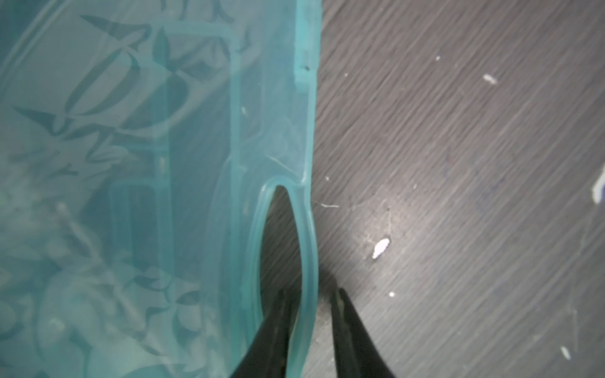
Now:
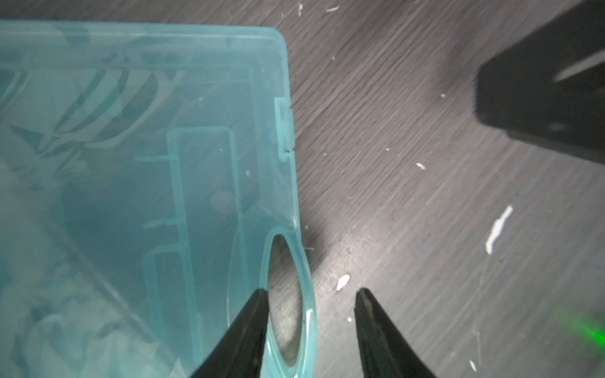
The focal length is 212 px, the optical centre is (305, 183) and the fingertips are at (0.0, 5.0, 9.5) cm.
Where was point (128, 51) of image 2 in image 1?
out of view
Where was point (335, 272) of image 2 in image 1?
[370, 236]
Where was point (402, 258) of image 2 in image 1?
[463, 213]
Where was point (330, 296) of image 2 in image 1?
[364, 266]
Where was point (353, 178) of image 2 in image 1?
[388, 106]
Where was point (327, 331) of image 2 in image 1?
[364, 308]
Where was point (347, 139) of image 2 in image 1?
[376, 48]
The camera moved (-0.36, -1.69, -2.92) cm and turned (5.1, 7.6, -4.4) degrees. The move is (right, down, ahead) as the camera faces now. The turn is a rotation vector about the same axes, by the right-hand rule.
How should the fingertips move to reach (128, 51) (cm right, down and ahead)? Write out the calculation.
Same point in image 1: out of view, so can't triangulate
Depth ≈ 9.9 cm
Right of the camera ≈ -8.4 cm
Down from the camera ≈ -5.8 cm
Offset = (right, down, depth) - fingertips = (-8.4, -5.8, 9.9) - (0.0, 5.0, 9.5) = (-8.4, -10.8, 0.4) cm
Would closing now pinch that exact spot? no
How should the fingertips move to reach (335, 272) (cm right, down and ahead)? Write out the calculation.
Same point in image 1: (370, 236)
Lens distortion: small, but non-square pixels can throw off triangulation
Depth ≈ 12.4 cm
Right of the camera ≈ 1.8 cm
Down from the camera ≈ 4.9 cm
Offset = (right, down, depth) - fingertips = (1.8, 4.9, 12.4) - (0.0, 5.0, 9.5) = (1.8, -0.1, 2.9) cm
Would closing now pinch that exact spot? no
